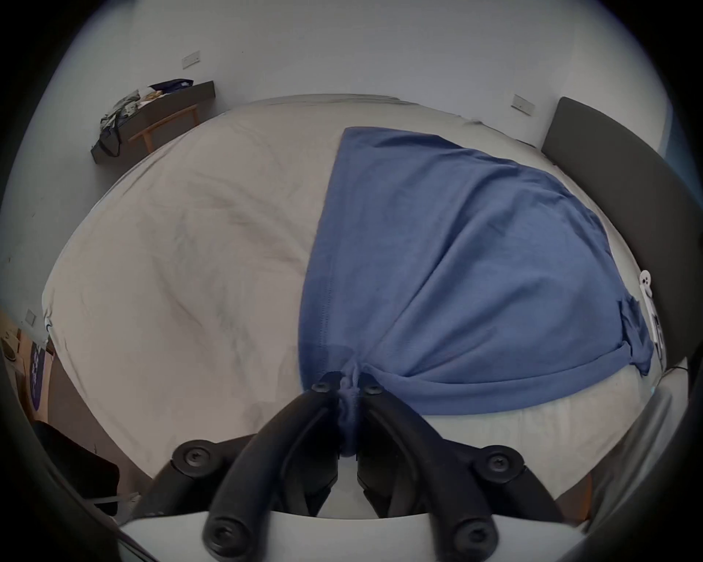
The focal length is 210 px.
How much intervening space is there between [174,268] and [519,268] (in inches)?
12.87

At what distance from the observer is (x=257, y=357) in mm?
116

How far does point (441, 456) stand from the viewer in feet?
0.143

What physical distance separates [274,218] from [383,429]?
0.188 metres

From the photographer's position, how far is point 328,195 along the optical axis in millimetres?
210

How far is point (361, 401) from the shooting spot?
7.9cm

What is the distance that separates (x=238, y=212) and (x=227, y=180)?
10.0 centimetres

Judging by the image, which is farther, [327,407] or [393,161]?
[393,161]

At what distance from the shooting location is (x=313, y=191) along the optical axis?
21.6cm

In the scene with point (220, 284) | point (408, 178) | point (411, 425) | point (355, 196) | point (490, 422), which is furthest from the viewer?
point (408, 178)

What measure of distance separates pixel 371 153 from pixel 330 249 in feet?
0.742

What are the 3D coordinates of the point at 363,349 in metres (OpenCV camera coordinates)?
(0.007, 0.041, 0.122)

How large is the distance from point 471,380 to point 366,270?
10.8 cm

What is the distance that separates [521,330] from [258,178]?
1.083 ft

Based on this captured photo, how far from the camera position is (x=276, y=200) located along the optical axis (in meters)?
0.204

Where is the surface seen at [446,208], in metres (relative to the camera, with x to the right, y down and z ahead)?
(0.106, -0.082, 0.208)

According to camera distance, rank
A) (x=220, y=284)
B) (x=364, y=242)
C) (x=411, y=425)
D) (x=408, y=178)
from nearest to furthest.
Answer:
(x=411, y=425)
(x=220, y=284)
(x=364, y=242)
(x=408, y=178)

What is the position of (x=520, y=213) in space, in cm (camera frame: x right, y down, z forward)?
(24.1, -9.8, 22.5)

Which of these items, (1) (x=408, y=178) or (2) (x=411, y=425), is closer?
(2) (x=411, y=425)

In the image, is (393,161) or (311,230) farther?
(393,161)

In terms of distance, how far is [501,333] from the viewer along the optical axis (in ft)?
0.412

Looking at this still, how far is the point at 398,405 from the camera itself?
74 millimetres

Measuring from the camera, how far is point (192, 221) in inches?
7.25
